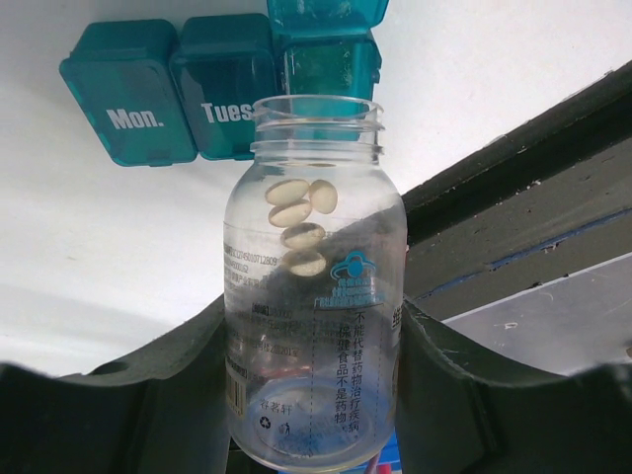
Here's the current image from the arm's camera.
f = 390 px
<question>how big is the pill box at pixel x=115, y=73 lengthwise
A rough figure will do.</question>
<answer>4 cm</answer>
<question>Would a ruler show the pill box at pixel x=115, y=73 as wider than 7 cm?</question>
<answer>No</answer>
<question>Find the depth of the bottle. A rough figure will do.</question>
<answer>9 cm</answer>
